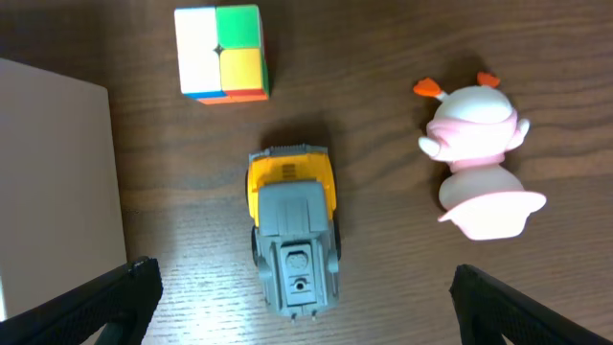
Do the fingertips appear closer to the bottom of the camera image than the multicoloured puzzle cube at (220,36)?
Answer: yes
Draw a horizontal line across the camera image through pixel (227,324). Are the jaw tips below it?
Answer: no
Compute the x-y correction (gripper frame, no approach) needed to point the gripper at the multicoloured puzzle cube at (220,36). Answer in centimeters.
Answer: 5.1 cm left, then 6.7 cm up
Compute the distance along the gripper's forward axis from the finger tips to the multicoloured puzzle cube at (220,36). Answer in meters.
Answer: 0.130 m
